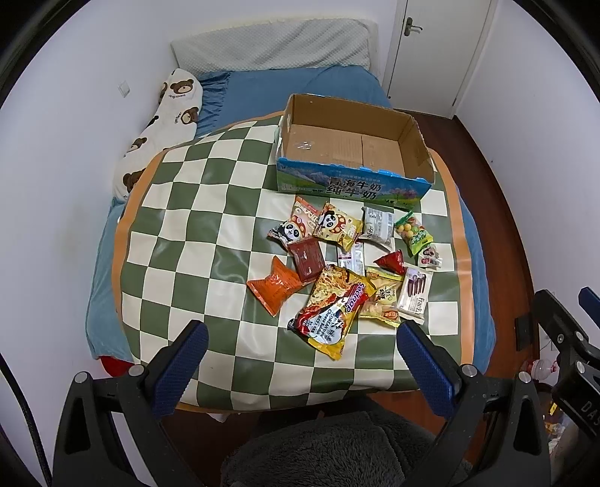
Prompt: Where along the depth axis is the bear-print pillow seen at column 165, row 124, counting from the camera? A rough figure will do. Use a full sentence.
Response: Seen from the camera, the bear-print pillow seen at column 165, row 124 lies at a depth of 94 cm.

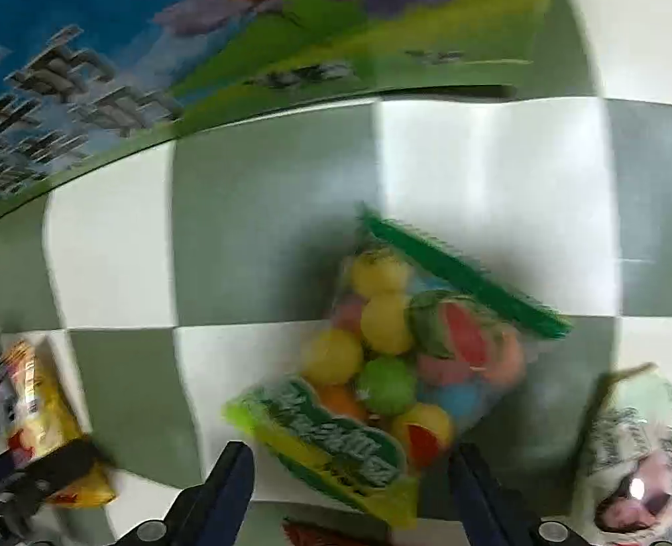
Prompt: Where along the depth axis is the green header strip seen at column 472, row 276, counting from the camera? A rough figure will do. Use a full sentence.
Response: Seen from the camera, the green header strip seen at column 472, row 276 lies at a depth of 11 cm.

